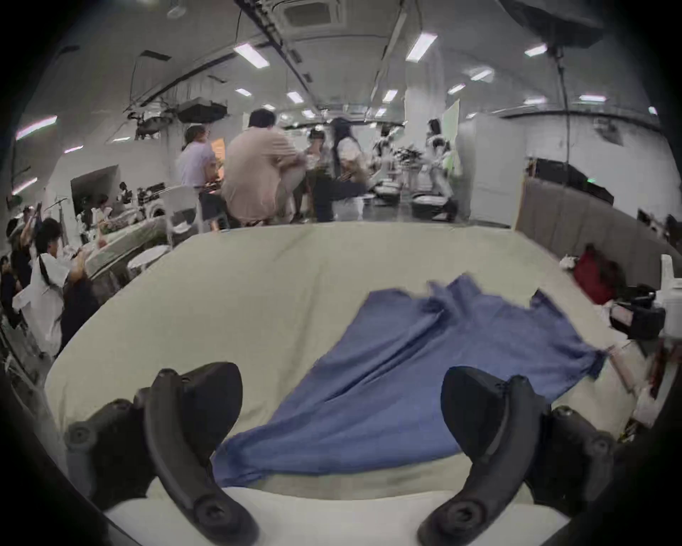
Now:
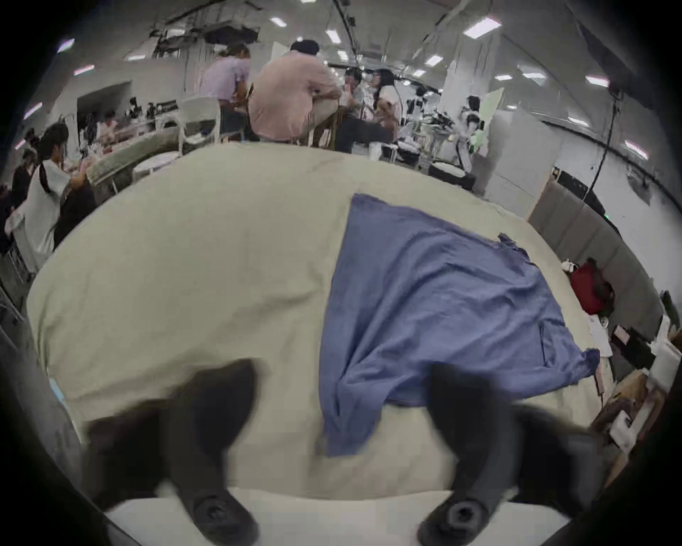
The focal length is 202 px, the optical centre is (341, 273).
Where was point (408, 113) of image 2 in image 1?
[379, 156]
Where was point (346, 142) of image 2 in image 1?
[326, 202]
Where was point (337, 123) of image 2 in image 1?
[311, 187]
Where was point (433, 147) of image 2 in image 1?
[410, 181]
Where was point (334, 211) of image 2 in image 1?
[295, 306]
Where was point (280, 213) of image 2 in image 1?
[245, 320]
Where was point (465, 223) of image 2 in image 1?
[443, 270]
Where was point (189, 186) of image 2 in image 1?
[170, 292]
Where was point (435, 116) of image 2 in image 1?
[404, 152]
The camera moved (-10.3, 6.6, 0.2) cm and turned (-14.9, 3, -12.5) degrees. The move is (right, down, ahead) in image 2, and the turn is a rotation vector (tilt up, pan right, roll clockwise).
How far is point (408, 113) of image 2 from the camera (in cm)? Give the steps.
Same point in image 1: (379, 156)
Lens distortion: too large to triangulate
Estimated depth ≈ 264.8 cm
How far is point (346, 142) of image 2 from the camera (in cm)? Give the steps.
Same point in image 1: (326, 202)
Lens distortion: too large to triangulate
Estimated depth ≈ 173.4 cm
